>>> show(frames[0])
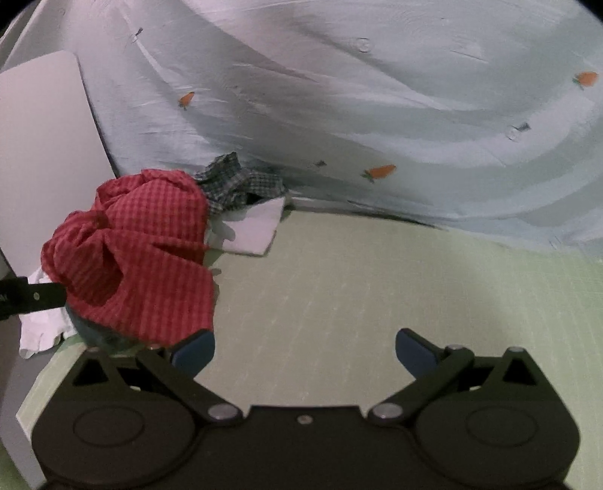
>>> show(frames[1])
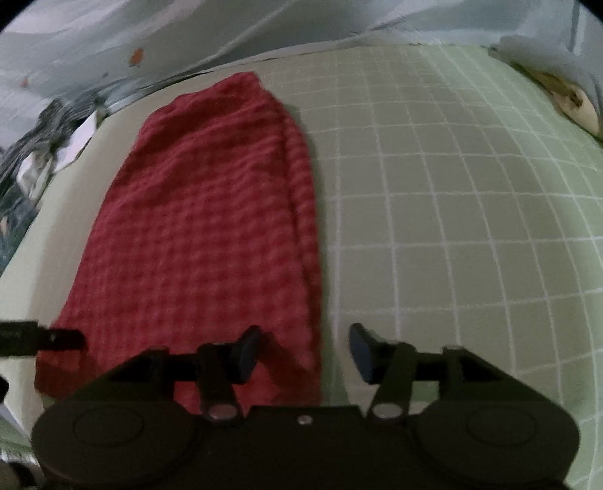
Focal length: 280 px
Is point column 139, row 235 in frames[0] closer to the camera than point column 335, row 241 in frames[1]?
no
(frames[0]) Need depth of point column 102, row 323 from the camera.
0.311 meters
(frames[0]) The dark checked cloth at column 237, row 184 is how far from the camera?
0.528 meters
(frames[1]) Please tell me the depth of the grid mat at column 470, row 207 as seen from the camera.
0.195 meters
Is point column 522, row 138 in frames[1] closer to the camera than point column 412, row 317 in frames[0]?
yes
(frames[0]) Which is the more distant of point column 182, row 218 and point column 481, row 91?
point column 182, row 218
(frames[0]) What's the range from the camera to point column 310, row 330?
0.356 meters
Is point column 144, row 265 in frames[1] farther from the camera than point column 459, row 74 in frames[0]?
no
